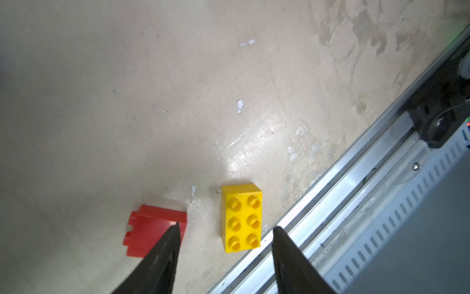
Which side of the image should the red brick near 150,229 move toward to become horizontally centred? right
For a robot that picked up the yellow six-stud brick near 241,218, which way would it carry it to reach the red brick near 150,229, left or right in the frame? left
